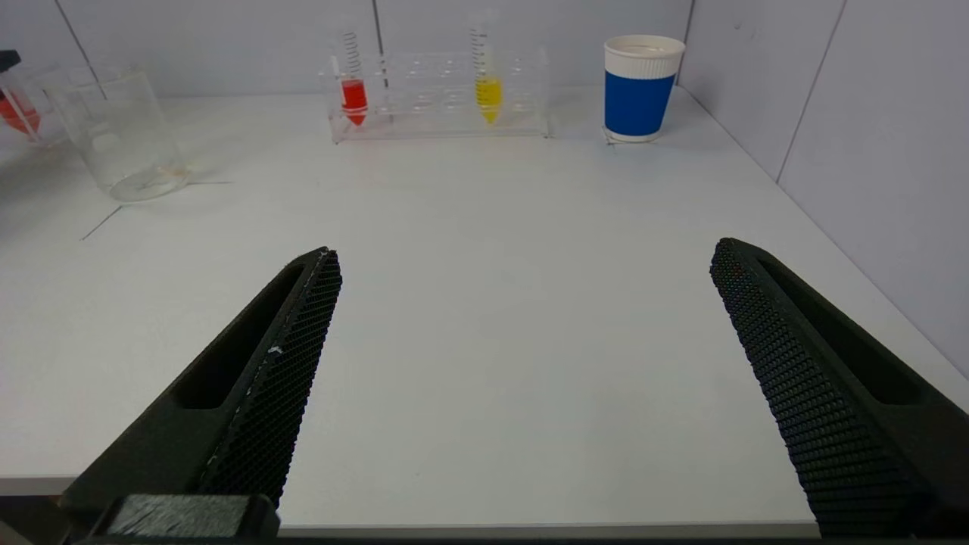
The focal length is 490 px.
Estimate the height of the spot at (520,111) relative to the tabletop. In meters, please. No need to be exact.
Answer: Approximately 0.02 meters
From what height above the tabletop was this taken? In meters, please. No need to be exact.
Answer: Approximately 0.22 meters
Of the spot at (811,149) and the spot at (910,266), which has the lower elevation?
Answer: The spot at (910,266)
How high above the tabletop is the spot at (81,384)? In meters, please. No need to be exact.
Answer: Approximately 0.00 meters
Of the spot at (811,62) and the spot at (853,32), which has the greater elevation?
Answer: The spot at (853,32)
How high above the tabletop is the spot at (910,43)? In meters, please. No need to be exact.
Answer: Approximately 0.14 meters
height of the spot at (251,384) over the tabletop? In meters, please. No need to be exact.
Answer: Approximately 0.16 meters
